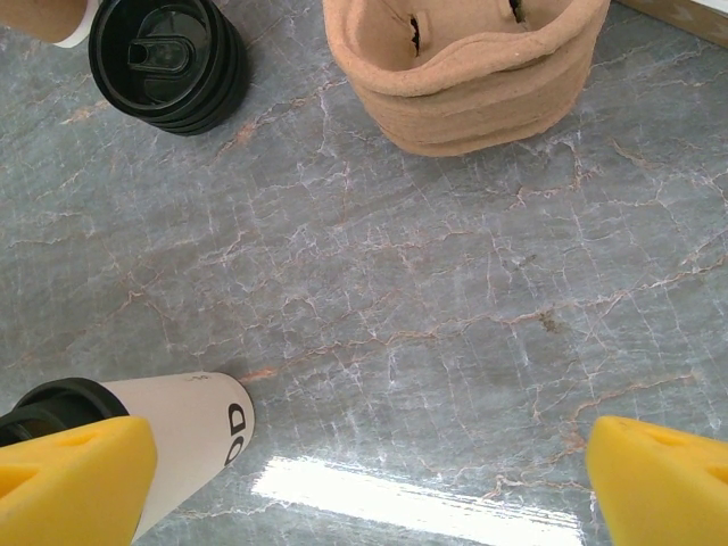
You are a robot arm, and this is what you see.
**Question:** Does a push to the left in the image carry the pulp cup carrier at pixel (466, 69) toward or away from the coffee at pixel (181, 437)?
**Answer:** Toward

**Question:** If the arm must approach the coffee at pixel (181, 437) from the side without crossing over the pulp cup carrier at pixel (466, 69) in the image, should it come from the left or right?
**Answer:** Left

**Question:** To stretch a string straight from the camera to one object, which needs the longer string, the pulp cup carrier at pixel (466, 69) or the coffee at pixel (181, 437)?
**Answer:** The coffee

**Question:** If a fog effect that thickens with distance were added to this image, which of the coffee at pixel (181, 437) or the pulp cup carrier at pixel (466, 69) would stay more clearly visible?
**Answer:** The pulp cup carrier

